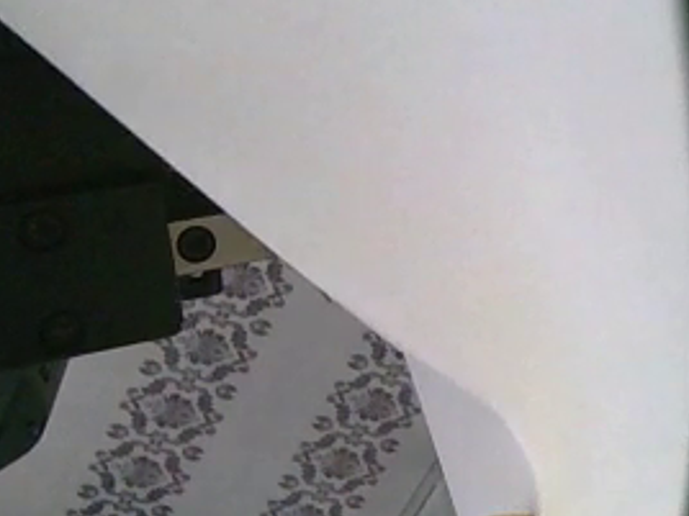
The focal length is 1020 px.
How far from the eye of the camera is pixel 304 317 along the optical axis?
2.413ft

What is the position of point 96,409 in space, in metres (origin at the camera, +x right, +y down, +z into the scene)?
(-0.171, 0.106, 0.765)

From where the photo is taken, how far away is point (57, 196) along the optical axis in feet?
0.509

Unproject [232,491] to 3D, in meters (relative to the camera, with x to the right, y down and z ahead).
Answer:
(-0.081, 0.176, 0.807)

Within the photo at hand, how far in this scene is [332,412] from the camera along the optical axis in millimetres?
776

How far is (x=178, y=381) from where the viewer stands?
2.484 feet

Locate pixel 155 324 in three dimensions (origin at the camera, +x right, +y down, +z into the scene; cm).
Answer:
(-2.8, 1.0, 16.1)

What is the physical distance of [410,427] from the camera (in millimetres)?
786

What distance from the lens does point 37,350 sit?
156 mm

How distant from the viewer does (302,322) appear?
73.8 cm

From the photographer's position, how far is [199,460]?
2.598ft

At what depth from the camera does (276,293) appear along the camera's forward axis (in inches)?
28.53
